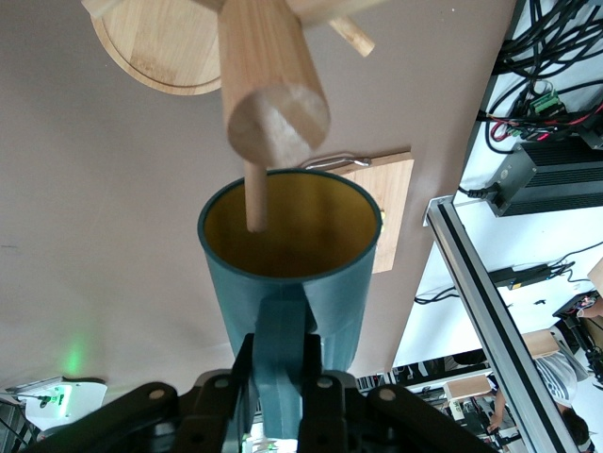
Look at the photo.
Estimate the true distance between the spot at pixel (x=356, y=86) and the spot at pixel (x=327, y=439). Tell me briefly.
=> Best guess: 39.5 centimeters.
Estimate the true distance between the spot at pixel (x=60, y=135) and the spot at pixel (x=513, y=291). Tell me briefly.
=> Best guess: 116.5 centimeters.
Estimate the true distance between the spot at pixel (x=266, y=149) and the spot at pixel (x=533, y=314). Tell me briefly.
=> Best guess: 156.3 centimeters.
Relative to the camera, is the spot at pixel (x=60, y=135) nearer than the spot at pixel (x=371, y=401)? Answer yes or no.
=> No.
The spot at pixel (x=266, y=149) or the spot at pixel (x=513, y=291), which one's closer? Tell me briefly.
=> Should be the spot at pixel (x=266, y=149).
